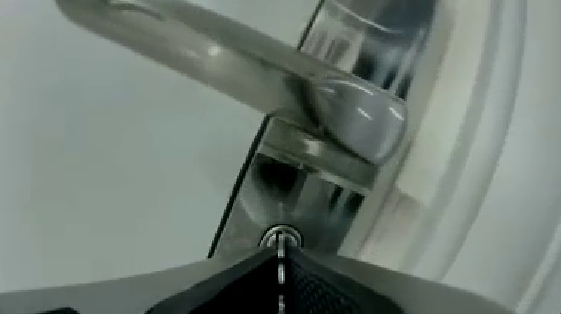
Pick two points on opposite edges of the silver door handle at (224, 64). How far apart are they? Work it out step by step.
Physical size: about 2.0 cm
Edges: (214, 88), (244, 25)
Apparent size = sqrt((244 - 214)^2 + (88 - 25)^2) = 70 px
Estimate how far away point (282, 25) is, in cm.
12.3
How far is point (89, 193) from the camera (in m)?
0.13
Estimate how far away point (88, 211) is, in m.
0.13
